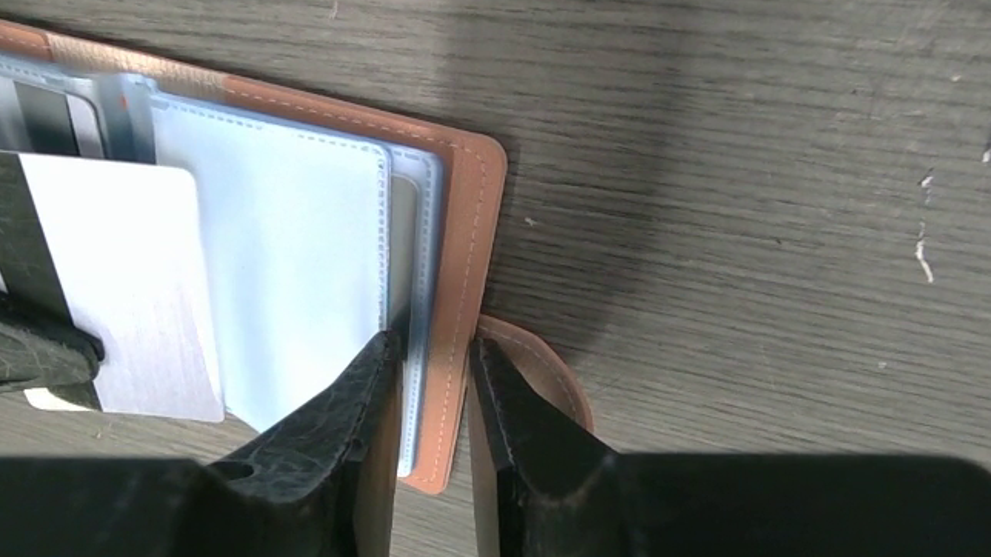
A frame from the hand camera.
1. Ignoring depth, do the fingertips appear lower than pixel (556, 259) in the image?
yes
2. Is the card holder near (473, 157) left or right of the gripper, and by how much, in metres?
right: 0.008
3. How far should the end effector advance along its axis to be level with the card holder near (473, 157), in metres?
0.015
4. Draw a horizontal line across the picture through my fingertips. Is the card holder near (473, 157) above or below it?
above
